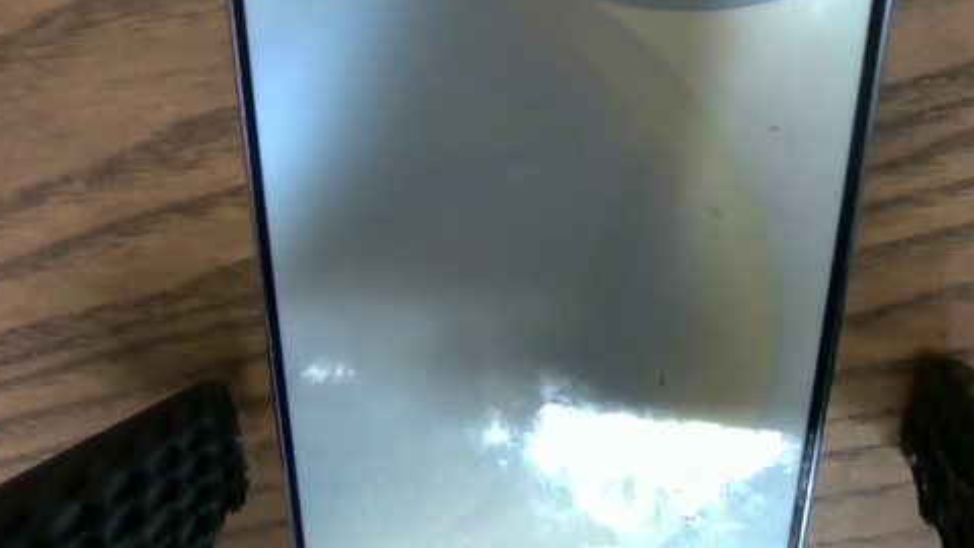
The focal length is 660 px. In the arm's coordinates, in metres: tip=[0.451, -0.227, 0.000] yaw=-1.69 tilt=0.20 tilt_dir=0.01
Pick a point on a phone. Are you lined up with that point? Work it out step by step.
Phone: pixel (563, 3)
Going straight down, the gripper lands at: (551, 417)
Error right in the picture ≈ 0.001 m
Error up in the picture ≈ 0.058 m
Picture right, in the arm's axes = (cos(yaw), sin(yaw)) = (cos(-1.69), sin(-1.69)) = (-0.119, -0.993)
Picture up, in the arm's axes = (-sin(yaw), cos(yaw)) = (0.993, -0.119)
Move = error right × picture right + error up × picture up = 0.001 × (-0.119, -0.993) + 0.058 × (0.993, -0.119) = (0.057, -0.008) m
New position = tip + move = (0.451, -0.227) + (0.057, -0.008) = (0.508, -0.235) m
Distance to move = √(0.057² + (-0.008)²) = 0.058 m
Lined up (within 0.02 m)? 0.058 ≥ 0.02, so no
